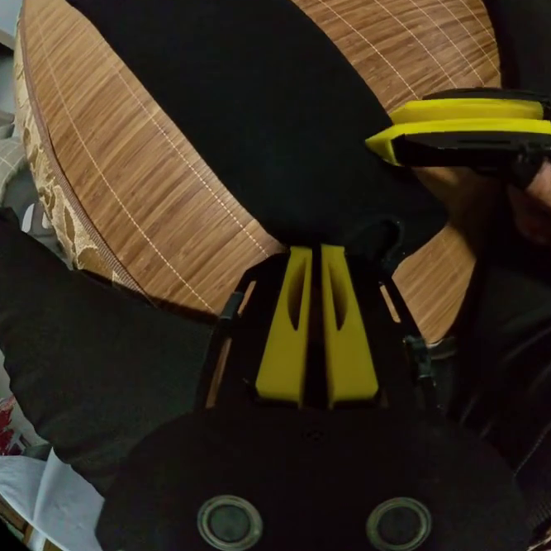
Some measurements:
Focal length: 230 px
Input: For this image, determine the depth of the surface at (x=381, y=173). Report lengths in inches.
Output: The z-distance from the camera to the surface at (x=381, y=173) is 7.2 in.
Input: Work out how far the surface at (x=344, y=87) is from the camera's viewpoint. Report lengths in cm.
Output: From the lens, the surface at (x=344, y=87) is about 16.3 cm away.
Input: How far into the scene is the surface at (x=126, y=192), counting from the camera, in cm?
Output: Looking through the camera, the surface at (x=126, y=192) is about 19.6 cm away.
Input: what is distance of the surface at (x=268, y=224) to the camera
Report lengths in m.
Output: From the lens, the surface at (x=268, y=224) is about 0.200 m away.
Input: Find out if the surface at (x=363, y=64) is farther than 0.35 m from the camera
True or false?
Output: false
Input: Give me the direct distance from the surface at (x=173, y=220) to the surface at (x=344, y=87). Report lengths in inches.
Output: The direct distance between the surface at (x=173, y=220) and the surface at (x=344, y=87) works out to 7.9 in.
